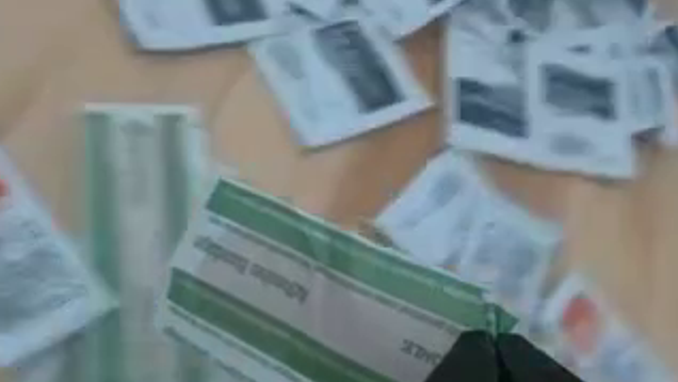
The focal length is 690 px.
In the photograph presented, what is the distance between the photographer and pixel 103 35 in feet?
0.75

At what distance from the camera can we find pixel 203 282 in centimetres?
20.2

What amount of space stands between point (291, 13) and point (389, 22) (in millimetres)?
40

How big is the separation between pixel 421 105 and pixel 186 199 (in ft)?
0.32

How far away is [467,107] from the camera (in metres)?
0.27

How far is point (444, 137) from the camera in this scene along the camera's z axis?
0.849 ft

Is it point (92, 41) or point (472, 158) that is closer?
point (92, 41)

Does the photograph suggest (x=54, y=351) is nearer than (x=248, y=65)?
Yes

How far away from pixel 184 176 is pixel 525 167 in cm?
12.9

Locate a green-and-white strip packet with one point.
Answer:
[303, 299]

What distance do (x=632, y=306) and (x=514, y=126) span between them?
84 millimetres

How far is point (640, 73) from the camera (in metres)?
0.31

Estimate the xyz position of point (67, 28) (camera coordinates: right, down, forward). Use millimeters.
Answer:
(-81, -49, 225)

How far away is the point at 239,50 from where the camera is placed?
24.4cm

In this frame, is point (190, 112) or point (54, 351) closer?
point (54, 351)

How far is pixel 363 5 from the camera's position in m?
0.27

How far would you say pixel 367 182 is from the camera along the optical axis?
0.781 ft

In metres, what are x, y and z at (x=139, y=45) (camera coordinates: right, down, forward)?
(-0.061, -0.045, 0.231)
